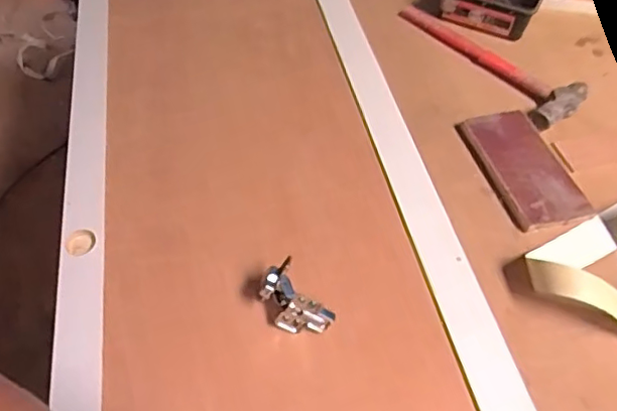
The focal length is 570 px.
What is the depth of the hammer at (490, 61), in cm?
84.6
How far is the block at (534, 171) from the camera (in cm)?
71.6
